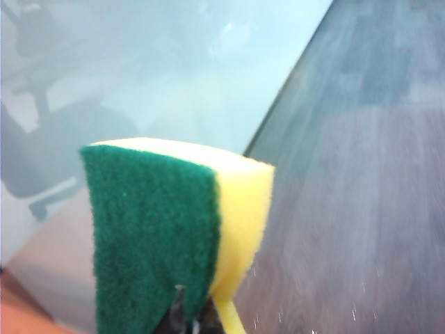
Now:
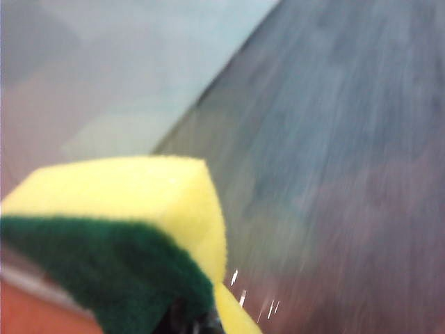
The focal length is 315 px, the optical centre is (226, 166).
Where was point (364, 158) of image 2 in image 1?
[421, 193]
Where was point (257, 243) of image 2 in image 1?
[325, 296]
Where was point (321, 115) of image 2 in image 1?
[365, 157]
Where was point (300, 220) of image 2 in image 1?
[366, 266]
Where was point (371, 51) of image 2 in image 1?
[402, 88]
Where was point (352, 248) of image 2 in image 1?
[430, 290]
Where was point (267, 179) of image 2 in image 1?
[323, 228]
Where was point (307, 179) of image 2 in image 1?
[365, 222]
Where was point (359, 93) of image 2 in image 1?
[399, 130]
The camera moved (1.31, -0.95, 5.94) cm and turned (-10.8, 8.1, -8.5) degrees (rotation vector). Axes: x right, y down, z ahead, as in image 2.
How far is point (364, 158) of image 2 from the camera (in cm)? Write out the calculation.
In image 1: (421, 193)
Lens distortion: small
With the camera's turn undone = (421, 193) rotated by (10.8, -8.1, 8.5) degrees = (362, 157)
Parallax in x = 362 - 364 = -2 px, too small to triangulate
Depth by eye ≈ 135.6 cm
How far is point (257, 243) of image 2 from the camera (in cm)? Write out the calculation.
In image 1: (325, 296)
Lens distortion: small
With the camera's turn undone = (325, 296) rotated by (10.8, -8.1, 8.5) degrees = (259, 237)
Parallax in y = 237 - 243 = -6 px, too small to triangulate
Depth by eye ≈ 107.8 cm
